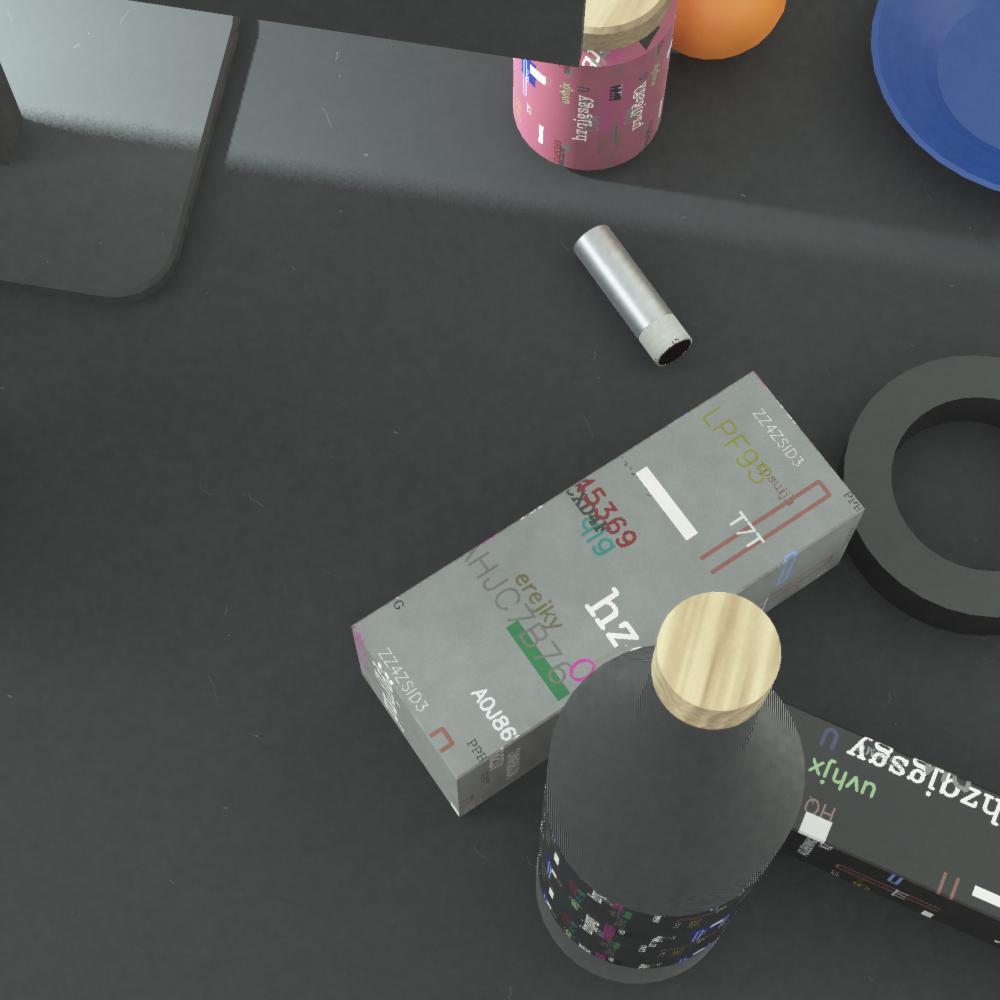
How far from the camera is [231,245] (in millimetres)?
847

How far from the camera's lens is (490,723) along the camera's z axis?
703 millimetres

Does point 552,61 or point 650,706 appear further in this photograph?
point 552,61

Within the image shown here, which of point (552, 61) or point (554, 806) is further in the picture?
point (552, 61)

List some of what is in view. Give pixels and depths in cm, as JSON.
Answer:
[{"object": "battery", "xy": [632, 295], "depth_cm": 81.9}]

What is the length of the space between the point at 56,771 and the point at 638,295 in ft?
1.012

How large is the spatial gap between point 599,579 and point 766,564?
0.207ft

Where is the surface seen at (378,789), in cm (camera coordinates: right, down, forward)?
(-4.8, 11.4, 75.8)

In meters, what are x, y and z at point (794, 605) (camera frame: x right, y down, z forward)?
(0.120, 0.043, 0.786)

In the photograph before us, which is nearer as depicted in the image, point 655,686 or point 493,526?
point 655,686

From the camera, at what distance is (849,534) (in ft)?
2.482

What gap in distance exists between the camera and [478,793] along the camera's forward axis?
2.418ft

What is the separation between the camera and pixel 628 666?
1.837ft

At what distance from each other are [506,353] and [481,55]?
0.498 feet

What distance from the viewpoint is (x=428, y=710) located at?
704mm

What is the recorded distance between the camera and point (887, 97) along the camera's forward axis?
0.850 metres

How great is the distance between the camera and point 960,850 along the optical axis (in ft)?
2.328

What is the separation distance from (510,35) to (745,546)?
21.5cm
